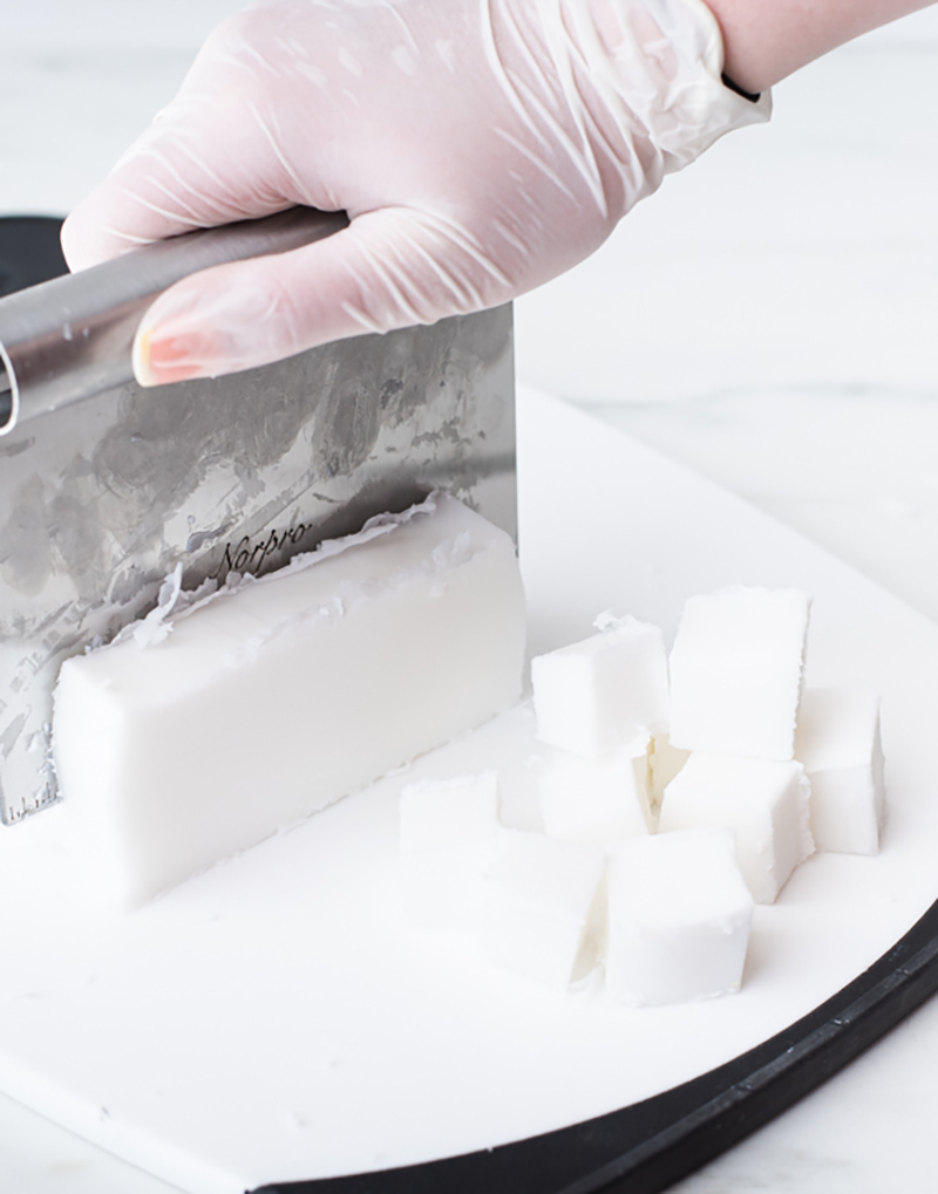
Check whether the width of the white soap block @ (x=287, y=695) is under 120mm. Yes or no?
yes
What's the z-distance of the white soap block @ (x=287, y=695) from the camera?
approximately 488mm
